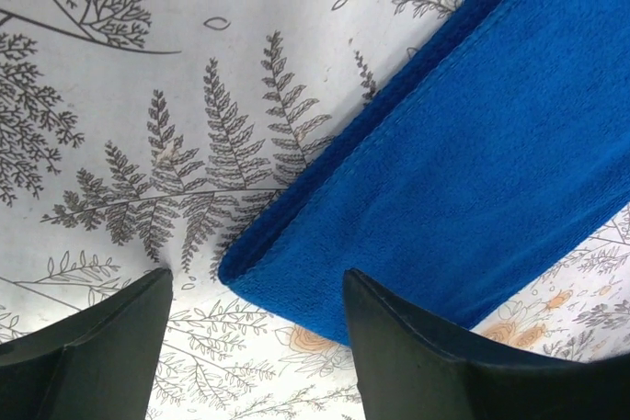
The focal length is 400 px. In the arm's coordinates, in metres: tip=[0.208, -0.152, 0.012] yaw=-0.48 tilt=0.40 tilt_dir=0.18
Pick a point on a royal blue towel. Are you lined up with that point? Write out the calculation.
Royal blue towel: pixel (489, 161)
Spot straight below the gripper: (255, 274)
Offset right in the picture ≈ 0.097 m
Offset up in the picture ≈ 0.032 m
Picture right, in the arm's axes = (cos(yaw), sin(yaw)) = (cos(-0.48), sin(-0.48)) = (0.887, -0.462)
Picture up, in the arm's axes = (-sin(yaw), cos(yaw)) = (0.462, 0.887)
Move = offset right × picture right + offset up × picture up = 0.097 × (0.887, -0.462) + 0.032 × (0.462, 0.887) = (0.101, -0.016) m
Target = tip + move = (0.208, -0.152) + (0.101, -0.016) = (0.309, -0.168) m
Length of the move = √(0.101² + (-0.016)²) = 0.102 m
Lined up (within 0.02 m)? 0.102 ≥ 0.02, so no
